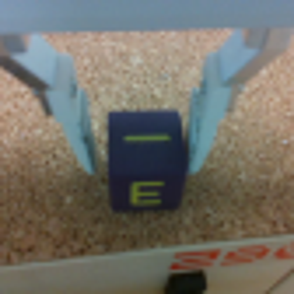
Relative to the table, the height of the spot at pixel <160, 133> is 1.4 inches.
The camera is 6.5 inches above the table.
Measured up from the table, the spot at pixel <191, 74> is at 0.0 inches.
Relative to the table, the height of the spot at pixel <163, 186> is 0.9 inches.
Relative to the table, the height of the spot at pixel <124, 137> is 1.4 inches.
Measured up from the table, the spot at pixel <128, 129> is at 1.4 inches.
